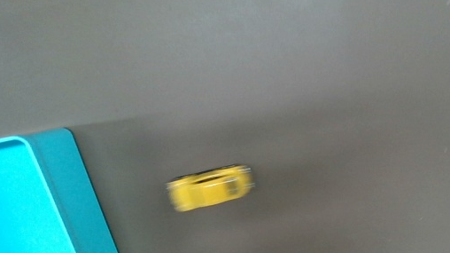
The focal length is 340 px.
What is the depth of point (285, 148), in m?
0.482
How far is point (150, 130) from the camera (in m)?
0.465
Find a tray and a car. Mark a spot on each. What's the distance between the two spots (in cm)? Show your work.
Tray: at (73, 203), depth: about 44.1 cm
Car: at (212, 188), depth: about 44.0 cm
Gap across the image: about 18.1 cm
Depth gap = 44.1 - 44.0 = 0.1 cm
Distance = sqrt(gap across the image^2 + depth gap^2) = sqrt(18.1^2 + 0.1^2) = 18.1 cm
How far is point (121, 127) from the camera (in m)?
0.461
